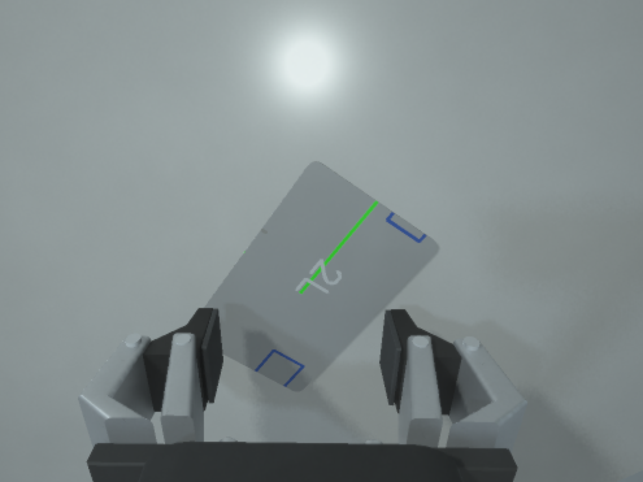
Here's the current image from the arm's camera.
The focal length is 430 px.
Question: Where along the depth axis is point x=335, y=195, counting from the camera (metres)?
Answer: 0.141 m.

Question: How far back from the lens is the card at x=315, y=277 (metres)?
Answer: 0.155 m.

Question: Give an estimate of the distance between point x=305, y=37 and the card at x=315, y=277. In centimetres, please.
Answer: 7.9 cm.

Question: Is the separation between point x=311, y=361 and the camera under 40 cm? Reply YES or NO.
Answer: YES.

